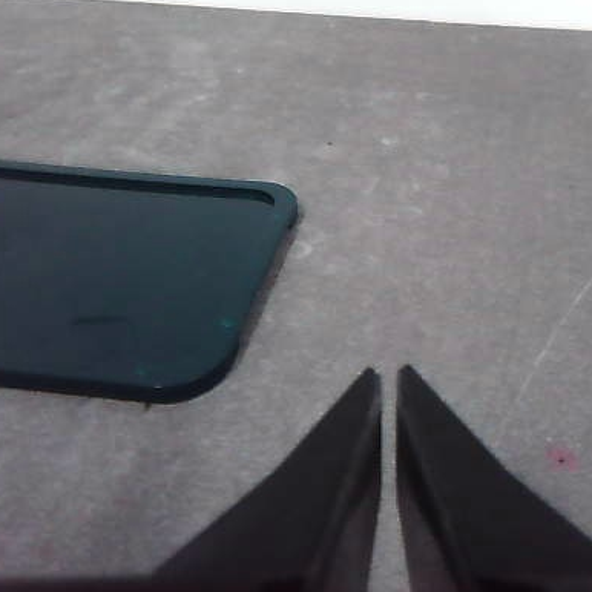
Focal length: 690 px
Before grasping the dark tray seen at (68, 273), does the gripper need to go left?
yes
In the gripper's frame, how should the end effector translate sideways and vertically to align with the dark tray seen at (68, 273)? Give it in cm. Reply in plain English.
To line the gripper up with the dark tray seen at (68, 273) in its own frame, it should move 15.2 centimeters left and 7.0 centimeters down.
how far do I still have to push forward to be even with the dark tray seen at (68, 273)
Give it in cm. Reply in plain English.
Measured along the approach axis, the fingertips are short of the dark tray seen at (68, 273) by 19.8 centimeters.
